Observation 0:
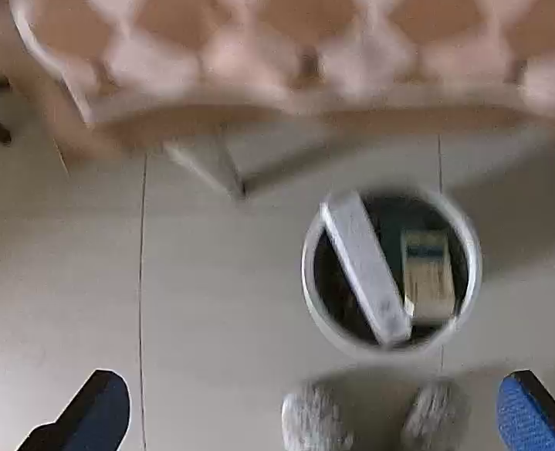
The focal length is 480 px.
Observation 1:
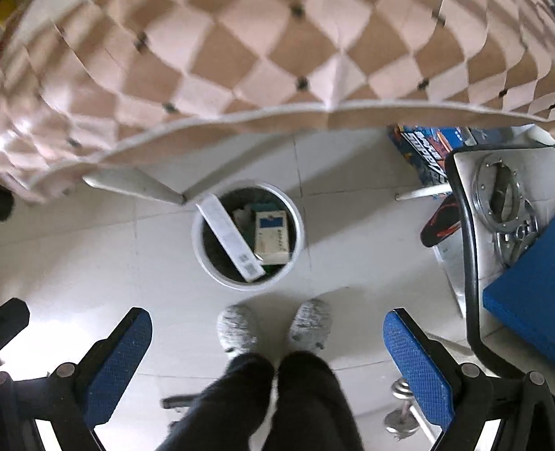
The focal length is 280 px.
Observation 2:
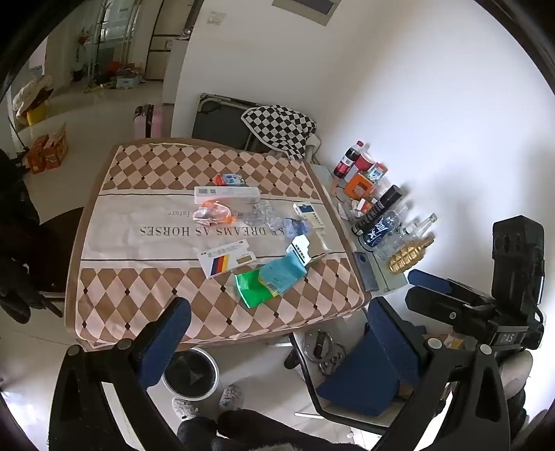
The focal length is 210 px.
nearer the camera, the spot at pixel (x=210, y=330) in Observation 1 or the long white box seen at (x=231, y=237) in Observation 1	the long white box seen at (x=231, y=237) in Observation 1
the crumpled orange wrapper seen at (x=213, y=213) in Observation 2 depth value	602 mm
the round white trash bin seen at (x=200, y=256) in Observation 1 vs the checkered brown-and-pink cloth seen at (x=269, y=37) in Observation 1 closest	the checkered brown-and-pink cloth
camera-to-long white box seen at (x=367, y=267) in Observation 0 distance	583 mm
